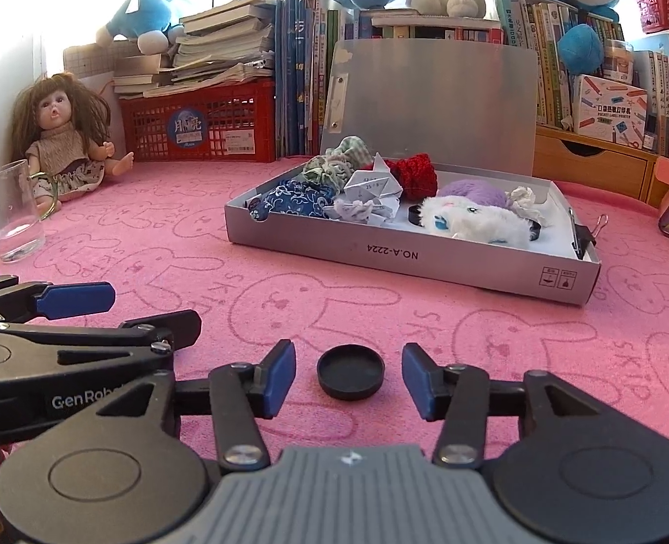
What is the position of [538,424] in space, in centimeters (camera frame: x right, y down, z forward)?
(4.0, 3.1, 6.0)

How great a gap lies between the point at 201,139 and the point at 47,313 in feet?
1.78

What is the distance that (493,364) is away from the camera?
0.18 m

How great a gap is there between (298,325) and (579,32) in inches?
21.32

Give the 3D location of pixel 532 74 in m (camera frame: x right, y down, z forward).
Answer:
(0.271, -0.273, 0.401)

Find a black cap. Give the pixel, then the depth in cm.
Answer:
(350, 372), 16.2 cm

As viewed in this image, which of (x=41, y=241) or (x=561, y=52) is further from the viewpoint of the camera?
(x=561, y=52)

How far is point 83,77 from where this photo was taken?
0.53 meters

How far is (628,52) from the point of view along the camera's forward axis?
1.103 ft

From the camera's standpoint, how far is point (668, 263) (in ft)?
0.88

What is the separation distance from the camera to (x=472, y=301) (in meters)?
0.23

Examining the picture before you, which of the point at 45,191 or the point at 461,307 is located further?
the point at 45,191

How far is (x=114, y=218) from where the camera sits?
380 millimetres

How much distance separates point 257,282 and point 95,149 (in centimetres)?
47.0

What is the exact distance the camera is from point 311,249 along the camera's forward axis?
0.916ft

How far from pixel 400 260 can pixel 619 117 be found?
1.466ft

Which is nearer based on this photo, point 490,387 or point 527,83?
point 490,387

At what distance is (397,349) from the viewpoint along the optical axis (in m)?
0.19
